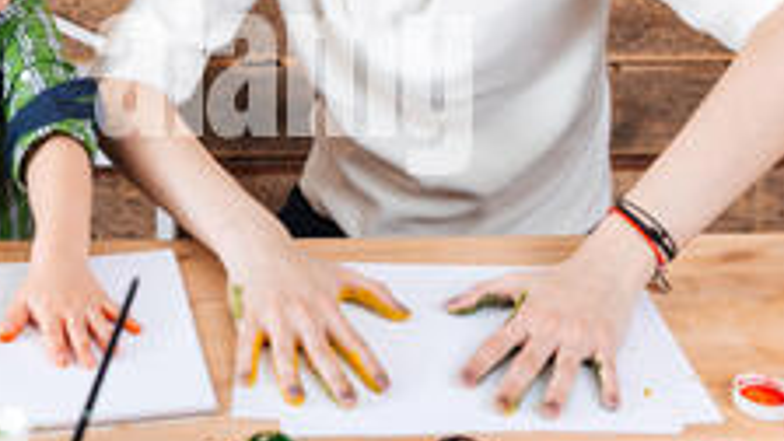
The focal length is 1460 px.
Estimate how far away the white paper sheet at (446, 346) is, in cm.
97.3
